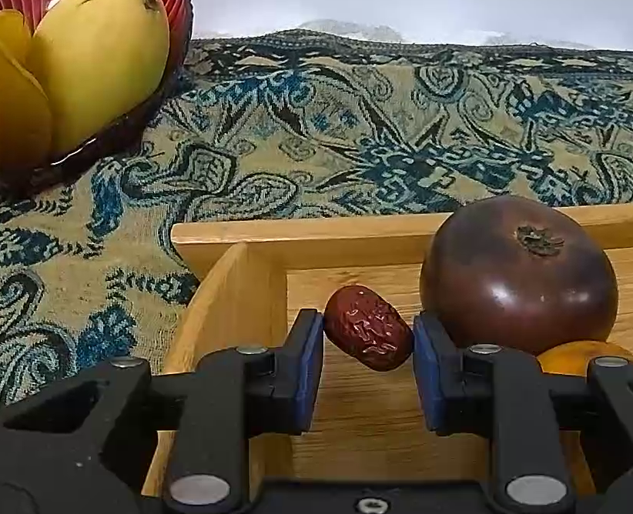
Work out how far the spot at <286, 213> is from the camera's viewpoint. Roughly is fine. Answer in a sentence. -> In camera coordinates, the spot at <286, 213> has a depth of 0.26 m.
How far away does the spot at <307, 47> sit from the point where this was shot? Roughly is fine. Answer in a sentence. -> The distance between the lens and the spot at <307, 47> is 0.43 m.
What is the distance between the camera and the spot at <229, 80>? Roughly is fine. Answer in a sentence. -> In camera coordinates, the spot at <229, 80> has a depth of 0.32 m.
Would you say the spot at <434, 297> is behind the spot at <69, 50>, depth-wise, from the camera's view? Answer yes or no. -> no
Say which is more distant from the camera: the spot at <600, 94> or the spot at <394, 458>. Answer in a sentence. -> Of the pair the spot at <600, 94> and the spot at <394, 458>, the one farther out is the spot at <600, 94>.
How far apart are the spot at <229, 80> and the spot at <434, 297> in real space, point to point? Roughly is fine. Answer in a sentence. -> From the spot at <229, 80> to the spot at <434, 297> it is 0.21 m.
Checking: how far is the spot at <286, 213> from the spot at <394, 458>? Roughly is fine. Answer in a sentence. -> The distance separating the spot at <286, 213> and the spot at <394, 458> is roughly 0.13 m.
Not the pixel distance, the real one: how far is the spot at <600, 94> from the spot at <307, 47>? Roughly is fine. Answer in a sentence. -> The distance separating the spot at <600, 94> and the spot at <307, 47> is roughly 0.23 m.
